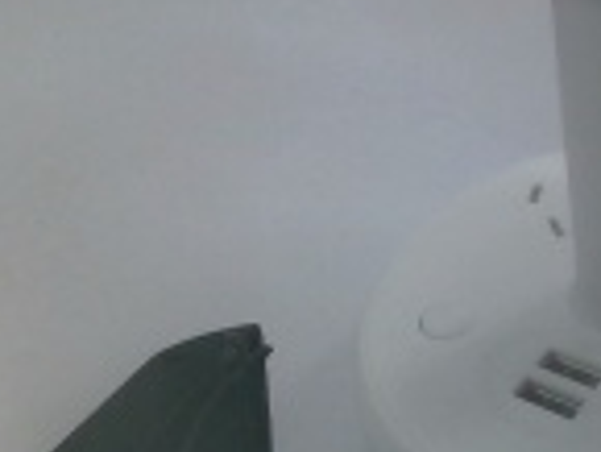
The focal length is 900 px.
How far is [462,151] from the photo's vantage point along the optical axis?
0.927 ft

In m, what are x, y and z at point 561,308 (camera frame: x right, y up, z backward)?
(0.053, -0.016, -0.177)

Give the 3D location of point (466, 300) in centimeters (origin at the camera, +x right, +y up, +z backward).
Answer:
(3.5, -1.5, -18.7)

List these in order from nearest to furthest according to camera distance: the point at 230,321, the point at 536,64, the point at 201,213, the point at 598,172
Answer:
the point at 598,172 → the point at 230,321 → the point at 201,213 → the point at 536,64

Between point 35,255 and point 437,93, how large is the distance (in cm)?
13.7

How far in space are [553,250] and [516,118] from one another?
106 millimetres

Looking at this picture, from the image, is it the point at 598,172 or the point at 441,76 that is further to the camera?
the point at 441,76

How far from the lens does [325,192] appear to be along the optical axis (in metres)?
0.284

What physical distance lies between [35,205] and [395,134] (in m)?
0.118

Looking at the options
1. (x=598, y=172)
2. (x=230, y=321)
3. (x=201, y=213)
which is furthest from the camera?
(x=201, y=213)

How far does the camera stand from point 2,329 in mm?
270

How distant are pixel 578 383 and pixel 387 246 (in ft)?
0.328

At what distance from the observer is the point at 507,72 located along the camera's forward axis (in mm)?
312

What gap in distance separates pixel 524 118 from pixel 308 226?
79mm

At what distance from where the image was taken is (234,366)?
89 millimetres

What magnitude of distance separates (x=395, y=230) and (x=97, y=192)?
106 millimetres

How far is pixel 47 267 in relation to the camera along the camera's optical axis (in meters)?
0.288

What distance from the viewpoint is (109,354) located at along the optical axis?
250 mm

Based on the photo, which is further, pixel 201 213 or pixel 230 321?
pixel 201 213

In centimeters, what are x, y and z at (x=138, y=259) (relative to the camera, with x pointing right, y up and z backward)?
(-4.5, -1.0, -28.1)

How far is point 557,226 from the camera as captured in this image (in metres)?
0.198

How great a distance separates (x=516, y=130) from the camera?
283 millimetres

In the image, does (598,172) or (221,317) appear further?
(221,317)
